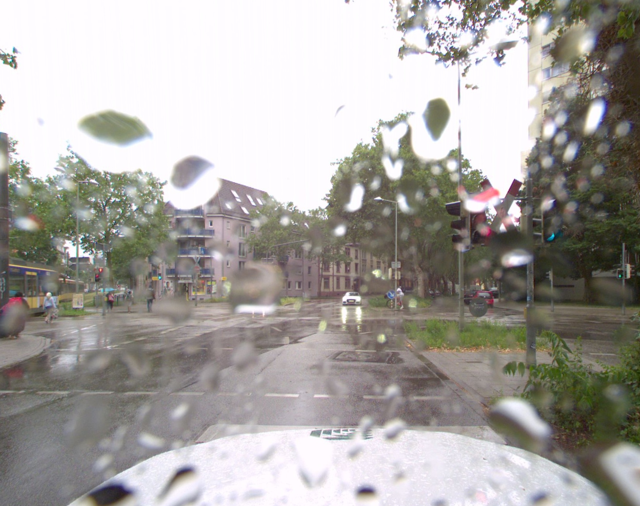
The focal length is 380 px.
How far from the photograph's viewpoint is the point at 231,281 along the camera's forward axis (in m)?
55.4

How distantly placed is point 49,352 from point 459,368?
9.76 metres

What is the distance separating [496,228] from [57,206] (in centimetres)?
3555

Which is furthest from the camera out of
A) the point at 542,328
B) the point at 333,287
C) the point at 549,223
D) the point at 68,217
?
the point at 333,287

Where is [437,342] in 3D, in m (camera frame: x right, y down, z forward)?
(2.99, 2.24, 9.25)

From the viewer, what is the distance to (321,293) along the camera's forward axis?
73.2 m

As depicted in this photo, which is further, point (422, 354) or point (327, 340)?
point (327, 340)

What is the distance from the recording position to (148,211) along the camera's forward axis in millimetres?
39118

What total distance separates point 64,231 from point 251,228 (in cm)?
2953

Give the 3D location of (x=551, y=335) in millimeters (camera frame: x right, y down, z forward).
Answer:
(5916, 2091, 9230)

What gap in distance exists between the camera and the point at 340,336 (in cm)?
1117

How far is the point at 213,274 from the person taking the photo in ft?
177

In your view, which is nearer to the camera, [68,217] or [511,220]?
[511,220]

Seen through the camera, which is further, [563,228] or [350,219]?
[350,219]

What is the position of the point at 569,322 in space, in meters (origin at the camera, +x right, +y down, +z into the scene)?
(4.36, 1.20, 6.32)

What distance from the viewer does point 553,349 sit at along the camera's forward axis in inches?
341

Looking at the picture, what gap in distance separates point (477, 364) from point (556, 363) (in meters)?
1.67

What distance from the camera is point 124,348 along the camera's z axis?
9.73m

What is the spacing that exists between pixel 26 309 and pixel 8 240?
18.0 ft

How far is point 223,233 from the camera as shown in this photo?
5485cm

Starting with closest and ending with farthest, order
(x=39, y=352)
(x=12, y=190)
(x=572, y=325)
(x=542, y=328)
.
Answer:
(x=572, y=325), (x=12, y=190), (x=542, y=328), (x=39, y=352)

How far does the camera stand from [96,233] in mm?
36215

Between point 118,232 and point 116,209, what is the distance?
4263 millimetres
